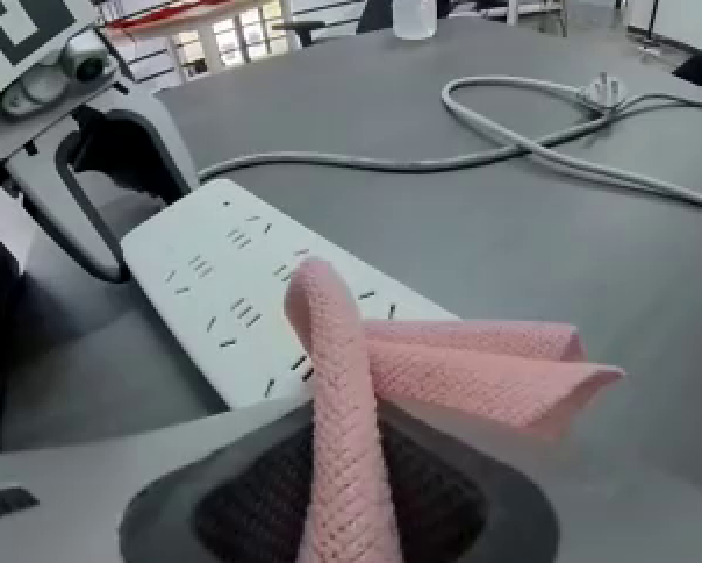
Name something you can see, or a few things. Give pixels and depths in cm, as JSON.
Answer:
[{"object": "cloth", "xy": [384, 373], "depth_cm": 12.2}]

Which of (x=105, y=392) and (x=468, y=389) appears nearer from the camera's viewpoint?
(x=468, y=389)

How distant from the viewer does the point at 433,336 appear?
0.132 meters

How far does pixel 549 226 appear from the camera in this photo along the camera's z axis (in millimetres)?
202

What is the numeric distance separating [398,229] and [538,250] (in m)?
0.086

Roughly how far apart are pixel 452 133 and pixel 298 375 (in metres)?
0.251

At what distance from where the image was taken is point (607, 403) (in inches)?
5.23

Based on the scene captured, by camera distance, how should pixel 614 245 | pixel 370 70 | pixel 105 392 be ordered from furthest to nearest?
pixel 370 70
pixel 614 245
pixel 105 392

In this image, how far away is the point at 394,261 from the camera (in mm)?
200

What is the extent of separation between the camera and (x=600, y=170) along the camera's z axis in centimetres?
22.1

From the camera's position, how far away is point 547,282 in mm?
177

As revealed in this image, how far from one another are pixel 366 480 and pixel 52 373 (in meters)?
0.201

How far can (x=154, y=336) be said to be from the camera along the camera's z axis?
0.599 ft

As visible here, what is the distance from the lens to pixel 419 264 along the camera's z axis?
0.645 feet

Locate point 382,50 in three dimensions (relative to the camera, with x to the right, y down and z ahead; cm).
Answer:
(5.1, -36.9, 48.0)

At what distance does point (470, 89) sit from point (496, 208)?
0.711ft

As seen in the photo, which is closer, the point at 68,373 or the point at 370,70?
the point at 68,373

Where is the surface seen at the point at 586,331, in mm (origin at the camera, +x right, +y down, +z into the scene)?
(116, 28, 156)
